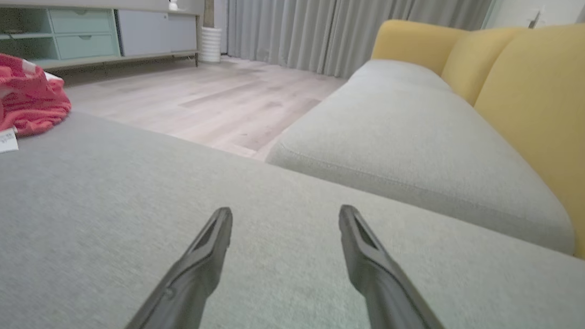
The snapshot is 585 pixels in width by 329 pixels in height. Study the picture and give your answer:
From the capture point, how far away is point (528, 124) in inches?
29.08

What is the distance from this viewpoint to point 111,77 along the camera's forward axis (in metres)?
2.10

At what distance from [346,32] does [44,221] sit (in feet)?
12.01

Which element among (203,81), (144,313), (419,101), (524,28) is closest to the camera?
(144,313)

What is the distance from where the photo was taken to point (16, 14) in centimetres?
145.6

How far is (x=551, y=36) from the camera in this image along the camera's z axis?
0.85 meters

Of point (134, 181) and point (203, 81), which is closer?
point (134, 181)

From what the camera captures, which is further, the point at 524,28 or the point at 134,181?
the point at 524,28

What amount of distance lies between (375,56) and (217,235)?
280.5 cm

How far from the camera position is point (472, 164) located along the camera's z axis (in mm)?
493

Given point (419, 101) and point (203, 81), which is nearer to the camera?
point (419, 101)

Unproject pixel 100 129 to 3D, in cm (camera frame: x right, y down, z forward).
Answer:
(-28.6, -5.3, 38.5)

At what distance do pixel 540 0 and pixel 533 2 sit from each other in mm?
94

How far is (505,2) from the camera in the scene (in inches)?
92.18

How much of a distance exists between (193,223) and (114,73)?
2596 millimetres

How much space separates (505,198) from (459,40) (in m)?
2.19

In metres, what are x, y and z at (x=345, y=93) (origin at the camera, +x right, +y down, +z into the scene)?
(0.176, -0.237, 0.924)

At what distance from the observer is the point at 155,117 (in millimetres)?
1472

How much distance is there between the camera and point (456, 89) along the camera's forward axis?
5.153 ft

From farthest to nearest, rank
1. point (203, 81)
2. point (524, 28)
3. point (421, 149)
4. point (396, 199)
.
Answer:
point (203, 81), point (524, 28), point (421, 149), point (396, 199)

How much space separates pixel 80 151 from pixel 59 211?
0.429 ft

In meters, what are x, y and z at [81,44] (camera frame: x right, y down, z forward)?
(-1.413, -0.808, 1.754)

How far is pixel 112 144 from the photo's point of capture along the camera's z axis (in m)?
0.34
